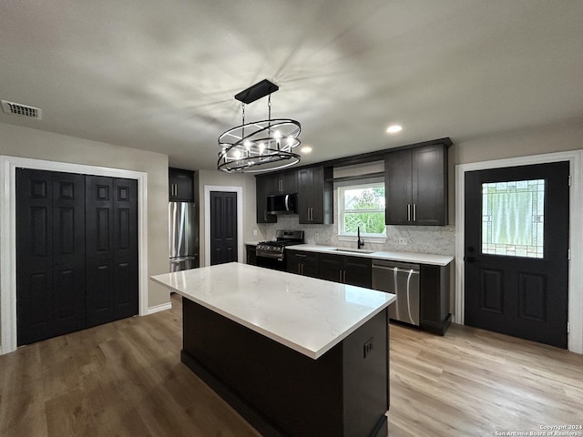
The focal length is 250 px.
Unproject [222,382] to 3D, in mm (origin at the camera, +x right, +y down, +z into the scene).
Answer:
(-569, 1361, 2074)

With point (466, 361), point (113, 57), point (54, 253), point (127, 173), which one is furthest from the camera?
point (127, 173)

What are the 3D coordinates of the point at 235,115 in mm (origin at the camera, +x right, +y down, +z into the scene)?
(-547, -1010, 2449)

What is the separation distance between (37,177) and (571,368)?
597 centimetres

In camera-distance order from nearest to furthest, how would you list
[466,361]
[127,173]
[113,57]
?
[113,57]
[466,361]
[127,173]

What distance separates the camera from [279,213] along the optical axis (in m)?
5.37

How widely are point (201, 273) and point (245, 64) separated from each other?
190 centimetres

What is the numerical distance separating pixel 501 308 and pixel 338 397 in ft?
9.64

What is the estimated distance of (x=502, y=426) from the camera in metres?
1.74

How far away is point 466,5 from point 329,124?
160 centimetres

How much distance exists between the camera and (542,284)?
286 centimetres

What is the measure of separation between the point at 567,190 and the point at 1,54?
4.97 m

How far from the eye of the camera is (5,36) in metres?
1.39

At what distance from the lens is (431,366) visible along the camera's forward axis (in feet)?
8.03

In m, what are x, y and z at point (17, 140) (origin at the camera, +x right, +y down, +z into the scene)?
(-3.05, -0.87, 2.79)

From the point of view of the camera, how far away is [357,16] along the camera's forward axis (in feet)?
4.11

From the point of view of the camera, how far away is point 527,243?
2938 mm

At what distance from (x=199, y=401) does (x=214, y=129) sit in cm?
262

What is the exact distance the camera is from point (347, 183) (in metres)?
4.57

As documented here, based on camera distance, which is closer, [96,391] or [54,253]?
[96,391]

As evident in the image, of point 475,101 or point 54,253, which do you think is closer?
point 475,101

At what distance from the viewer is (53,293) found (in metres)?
3.03

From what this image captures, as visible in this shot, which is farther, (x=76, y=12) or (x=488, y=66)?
(x=488, y=66)
